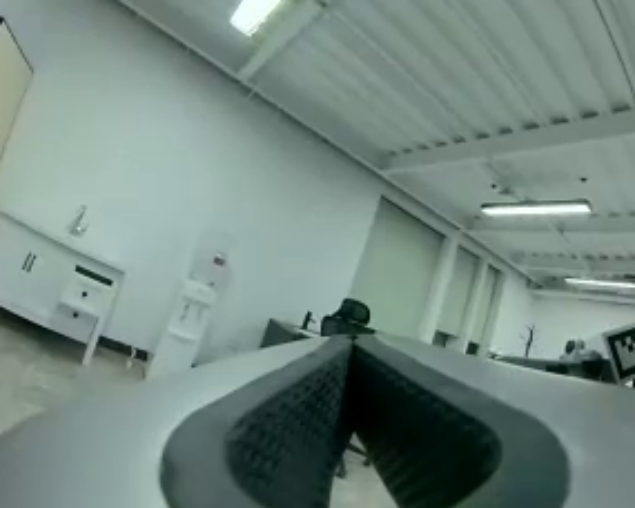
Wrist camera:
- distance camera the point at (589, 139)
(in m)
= 1.95
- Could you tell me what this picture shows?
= It is a tilted view, past a gripper's two dark-lined fingers, of a large room with pale walls, a sink counter, a water dispenser and some office furniture.
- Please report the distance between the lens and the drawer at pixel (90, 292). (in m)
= 2.17
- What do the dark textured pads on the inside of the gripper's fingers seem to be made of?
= Rubber or a similar soft material
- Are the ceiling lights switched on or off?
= Switched on
